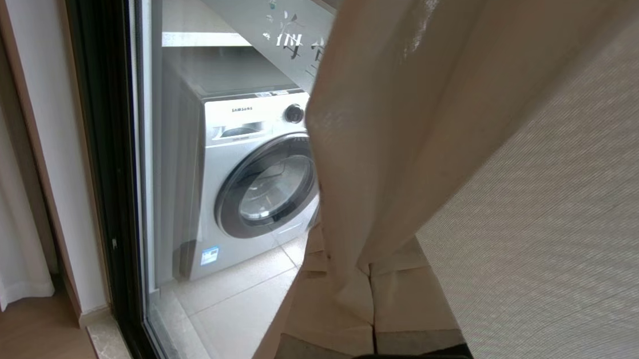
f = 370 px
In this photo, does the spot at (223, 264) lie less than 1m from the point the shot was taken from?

no

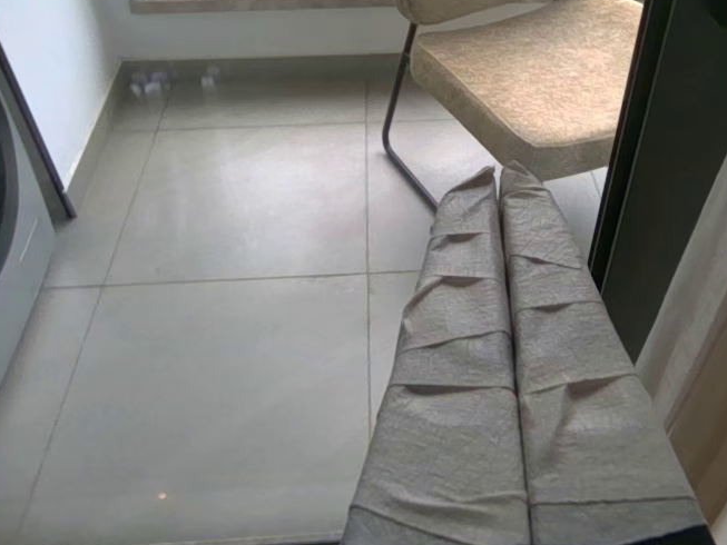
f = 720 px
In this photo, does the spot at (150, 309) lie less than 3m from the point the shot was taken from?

yes

